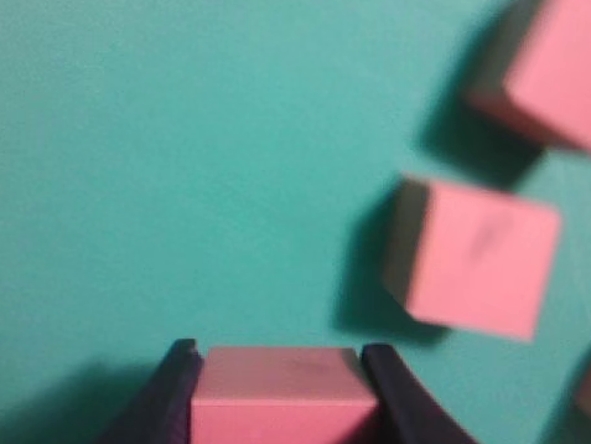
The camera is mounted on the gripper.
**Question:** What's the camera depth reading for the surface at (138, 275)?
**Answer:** 0.160 m.

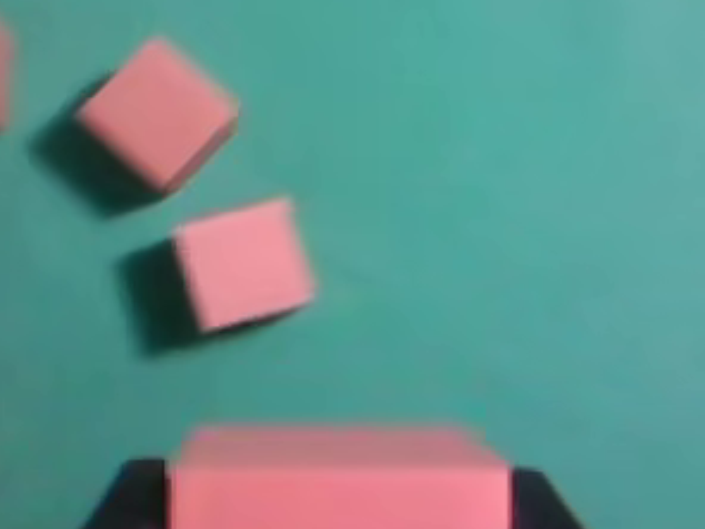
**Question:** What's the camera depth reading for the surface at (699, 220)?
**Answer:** 0.359 m.

